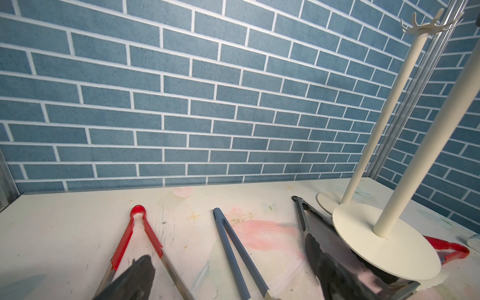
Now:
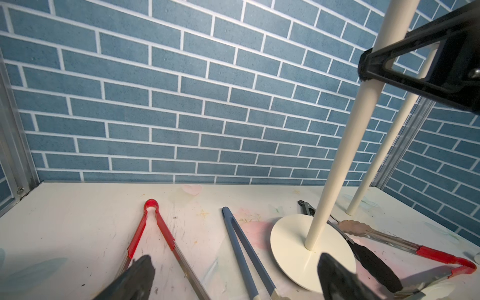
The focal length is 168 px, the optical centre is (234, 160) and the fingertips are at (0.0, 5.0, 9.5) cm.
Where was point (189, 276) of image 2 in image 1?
[178, 284]
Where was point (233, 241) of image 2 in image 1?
[225, 243]
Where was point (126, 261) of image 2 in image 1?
[110, 273]
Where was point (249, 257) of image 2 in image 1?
[241, 259]
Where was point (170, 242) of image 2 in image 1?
[157, 249]
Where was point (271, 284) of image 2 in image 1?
[264, 285]
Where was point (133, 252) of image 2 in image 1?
[119, 262]
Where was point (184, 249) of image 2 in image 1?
[173, 255]
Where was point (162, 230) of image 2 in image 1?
[150, 237]
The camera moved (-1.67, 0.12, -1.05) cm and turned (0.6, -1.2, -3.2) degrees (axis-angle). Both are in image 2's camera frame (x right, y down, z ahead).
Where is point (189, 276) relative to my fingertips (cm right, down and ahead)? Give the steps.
In image 1: (178, 284)
Lens distortion: small
Corrected for the turn = (178, 284) rotated by (-0.6, 1.2, 3.2) degrees = (175, 283)
Disparity in x = 175 - 189 = -14 px
Pixels from centre = 175 - 234 = -59 px
Depth = (focal length · move right - pixels from centre · move ahead) / disparity = (168 · (-1.67) - (-59) · (-1.05)) / (-14) = (-280.56 - 61.95) / (-14) = -342.51 / (-14) = 24.5 cm
Right of the camera ≈ -6.6 cm
Down from the camera ≈ 15.8 cm
Offset = (right, down, depth) - fingertips = (-6.6, 15.8, 24.5) - (0.0, 5.0, 9.5) = (-6.6, 10.8, 15.0) cm
Between the fingers? no
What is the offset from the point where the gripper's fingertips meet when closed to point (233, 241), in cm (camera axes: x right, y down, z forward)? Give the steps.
In image 1: (225, 243)
Lens distortion: small
Corrected for the turn = (225, 243) rotated by (-0.6, 1.2, 3.2) degrees = (224, 245)
Disparity in x = 224 - 233 = -9 px, too small to triangulate
Depth ≈ 31.3 cm
Right of the camera ≈ -0.1 cm
Down from the camera ≈ 14.1 cm
Offset = (right, down, depth) - fingertips = (-0.1, 14.1, 31.3) - (0.0, 5.0, 9.5) = (-0.1, 9.1, 21.8) cm
Between the fingers? no
